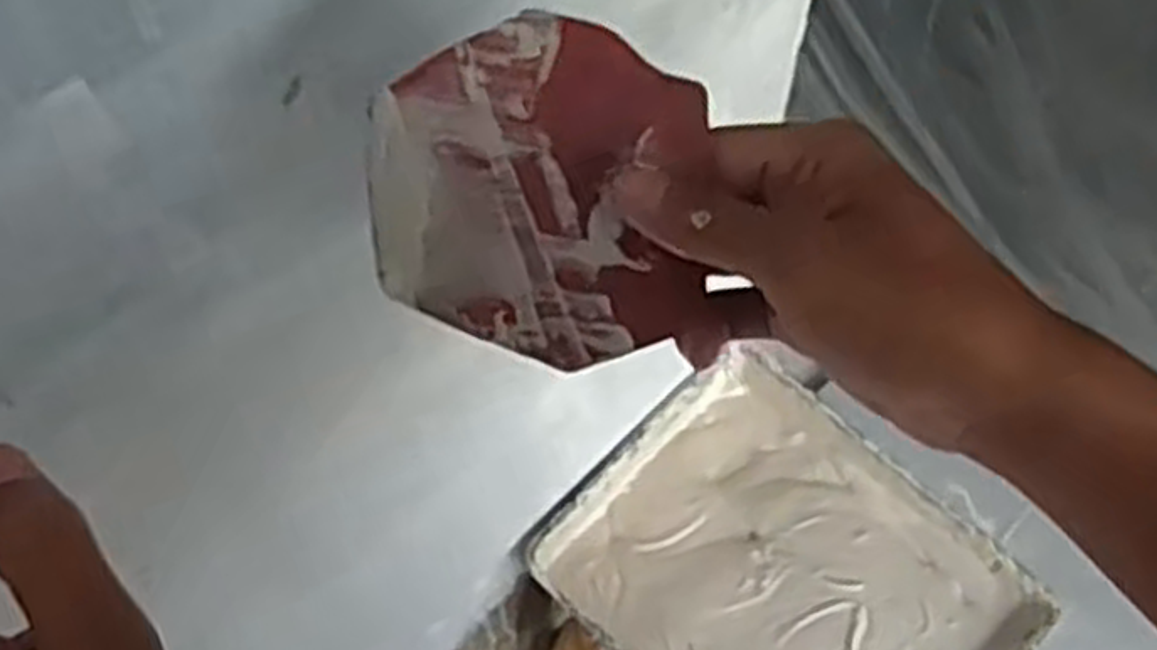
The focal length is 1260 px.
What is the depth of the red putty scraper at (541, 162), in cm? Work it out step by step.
Edges: (551, 12), (553, 369)
Actual span ≈ 10.4 cm
Apparent span = √((553 − 551)² + (369 − 12)²) = 357 px
Distance from the camera = focal length × actual span / apparent span = 1260 × 10.4 / 357 = 36.7 cm
